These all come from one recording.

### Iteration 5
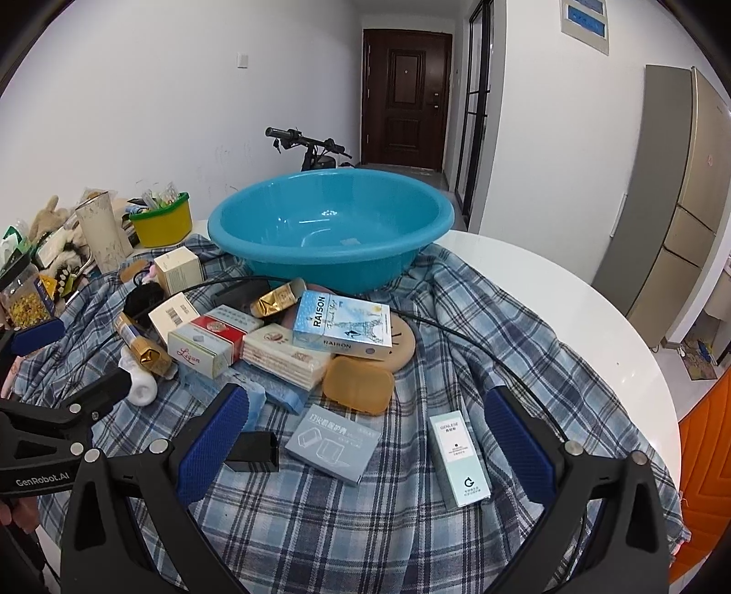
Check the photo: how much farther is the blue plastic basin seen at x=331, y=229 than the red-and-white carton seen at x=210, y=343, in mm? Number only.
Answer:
284
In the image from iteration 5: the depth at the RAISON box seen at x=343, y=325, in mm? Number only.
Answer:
244
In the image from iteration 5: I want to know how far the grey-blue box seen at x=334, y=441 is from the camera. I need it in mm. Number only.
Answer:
194

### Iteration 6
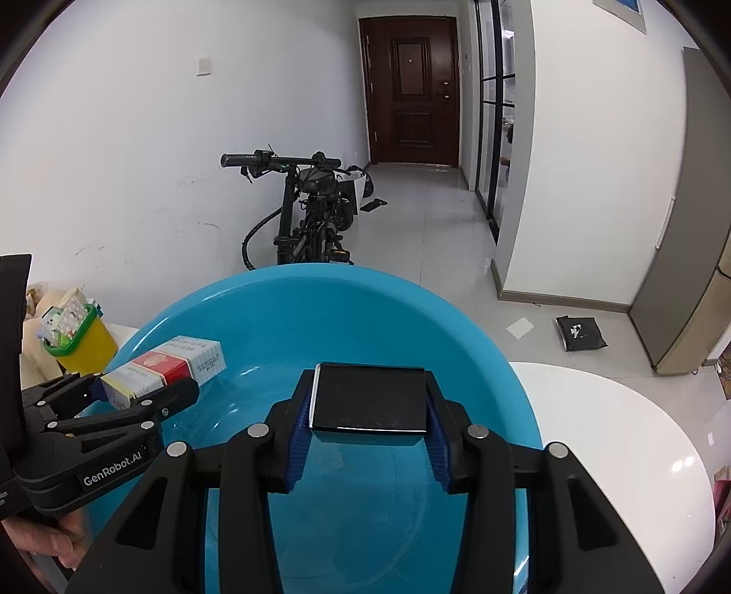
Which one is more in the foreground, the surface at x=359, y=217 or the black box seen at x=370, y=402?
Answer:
black box seen at x=370, y=402
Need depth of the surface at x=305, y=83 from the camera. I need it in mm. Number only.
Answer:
1432
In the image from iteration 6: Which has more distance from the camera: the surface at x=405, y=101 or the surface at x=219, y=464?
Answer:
surface at x=405, y=101
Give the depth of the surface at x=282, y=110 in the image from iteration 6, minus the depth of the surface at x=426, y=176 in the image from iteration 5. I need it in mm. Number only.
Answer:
-2168
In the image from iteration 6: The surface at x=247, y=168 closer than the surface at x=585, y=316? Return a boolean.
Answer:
true
